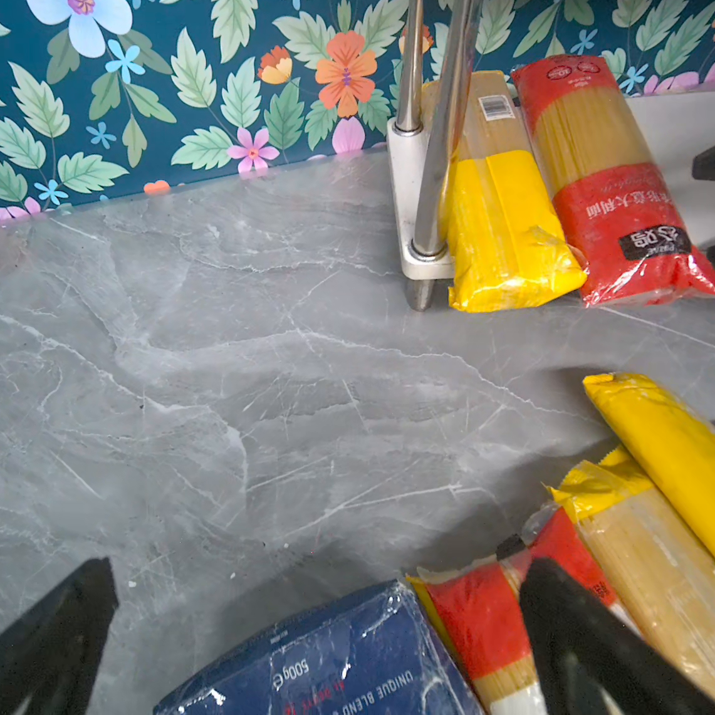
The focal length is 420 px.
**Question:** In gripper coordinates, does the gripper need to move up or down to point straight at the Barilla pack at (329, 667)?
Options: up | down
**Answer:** down

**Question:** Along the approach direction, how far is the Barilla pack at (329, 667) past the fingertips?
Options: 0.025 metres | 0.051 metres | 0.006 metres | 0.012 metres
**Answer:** 0.051 metres

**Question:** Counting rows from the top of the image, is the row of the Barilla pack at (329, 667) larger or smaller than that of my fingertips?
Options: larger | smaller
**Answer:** larger

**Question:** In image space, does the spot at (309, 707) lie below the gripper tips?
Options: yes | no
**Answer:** yes

